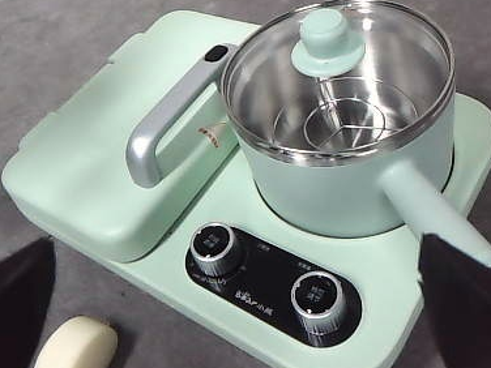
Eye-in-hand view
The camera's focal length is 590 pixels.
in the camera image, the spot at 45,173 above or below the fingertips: Above.
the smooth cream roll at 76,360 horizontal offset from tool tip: Left 113 millimeters.
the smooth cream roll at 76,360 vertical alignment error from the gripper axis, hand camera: Down 241 millimeters.
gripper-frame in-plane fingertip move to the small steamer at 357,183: Right 75 millimeters; down 101 millimeters.
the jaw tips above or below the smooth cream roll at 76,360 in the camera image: Above.
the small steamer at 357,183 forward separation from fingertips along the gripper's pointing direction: 222 millimeters.
